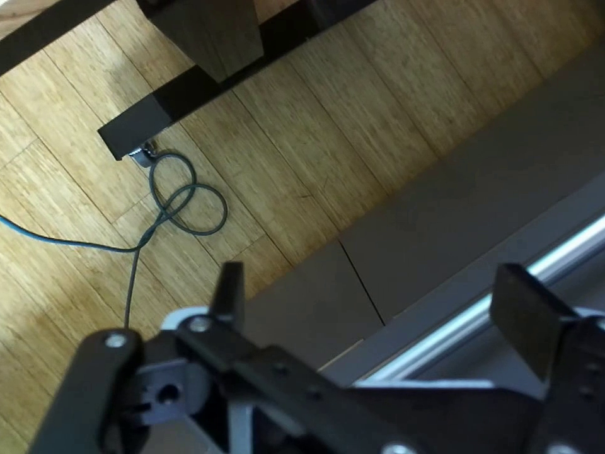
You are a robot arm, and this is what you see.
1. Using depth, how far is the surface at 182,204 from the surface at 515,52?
787 millimetres
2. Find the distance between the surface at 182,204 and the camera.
1037 millimetres
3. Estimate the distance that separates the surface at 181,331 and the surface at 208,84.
833 millimetres
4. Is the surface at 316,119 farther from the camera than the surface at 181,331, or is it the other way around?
the surface at 316,119
